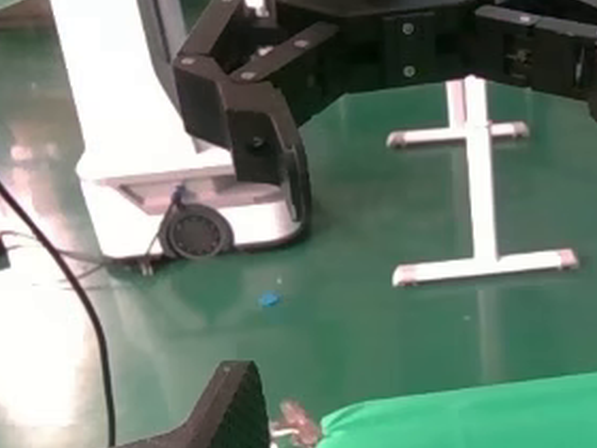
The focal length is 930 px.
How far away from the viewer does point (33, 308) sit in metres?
2.45

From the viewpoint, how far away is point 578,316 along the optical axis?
202.0 cm

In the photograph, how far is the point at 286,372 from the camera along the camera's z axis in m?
2.02

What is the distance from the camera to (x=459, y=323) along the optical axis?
2074mm

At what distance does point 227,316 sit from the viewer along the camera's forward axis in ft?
7.40

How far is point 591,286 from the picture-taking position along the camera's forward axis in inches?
83.39

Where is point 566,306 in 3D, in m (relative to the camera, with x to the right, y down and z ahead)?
(0.613, 0.184, 2.063)

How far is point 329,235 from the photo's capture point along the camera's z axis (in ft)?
8.32

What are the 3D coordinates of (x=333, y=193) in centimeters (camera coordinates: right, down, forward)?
(11.4, -8.6, 276.1)

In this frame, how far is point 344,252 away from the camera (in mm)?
2434

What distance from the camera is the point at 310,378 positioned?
1.98m

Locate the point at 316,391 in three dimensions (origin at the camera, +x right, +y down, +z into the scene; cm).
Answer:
(4.2, 34.7, 193.8)
